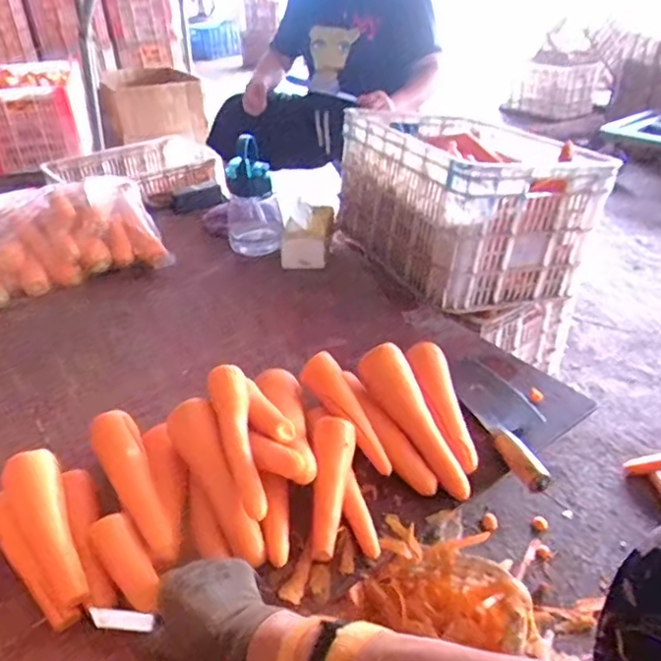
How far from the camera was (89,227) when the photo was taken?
3.561 feet

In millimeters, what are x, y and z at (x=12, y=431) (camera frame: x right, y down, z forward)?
(-422, 134, 774)

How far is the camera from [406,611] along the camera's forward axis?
64.0cm

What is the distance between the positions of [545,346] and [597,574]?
0.461m

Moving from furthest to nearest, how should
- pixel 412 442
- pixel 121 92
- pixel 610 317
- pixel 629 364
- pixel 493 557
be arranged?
pixel 121 92 > pixel 610 317 > pixel 629 364 > pixel 493 557 > pixel 412 442

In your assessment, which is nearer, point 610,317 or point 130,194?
point 130,194

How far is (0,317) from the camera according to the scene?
1.021 m

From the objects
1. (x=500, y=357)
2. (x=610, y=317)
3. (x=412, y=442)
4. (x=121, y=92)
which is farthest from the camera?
(x=121, y=92)

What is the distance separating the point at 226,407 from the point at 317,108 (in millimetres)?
1277

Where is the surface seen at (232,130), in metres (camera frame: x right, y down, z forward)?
(-0.282, -0.577, 1.681)

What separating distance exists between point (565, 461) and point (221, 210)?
860mm

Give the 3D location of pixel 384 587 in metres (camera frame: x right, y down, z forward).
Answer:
(0.060, 0.290, 0.657)

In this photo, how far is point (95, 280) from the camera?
1.138 metres

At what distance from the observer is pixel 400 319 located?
0.990 m

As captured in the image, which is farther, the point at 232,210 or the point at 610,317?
the point at 610,317

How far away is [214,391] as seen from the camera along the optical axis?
2.184ft

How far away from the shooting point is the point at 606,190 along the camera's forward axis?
1.017m

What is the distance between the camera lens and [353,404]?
2.334 ft

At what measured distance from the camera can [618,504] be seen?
1.071 metres

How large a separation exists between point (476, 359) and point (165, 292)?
0.553 metres

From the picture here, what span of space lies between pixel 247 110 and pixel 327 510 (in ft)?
4.334

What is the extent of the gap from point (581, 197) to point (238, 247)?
0.649 metres

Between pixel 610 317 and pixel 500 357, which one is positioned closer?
pixel 500 357
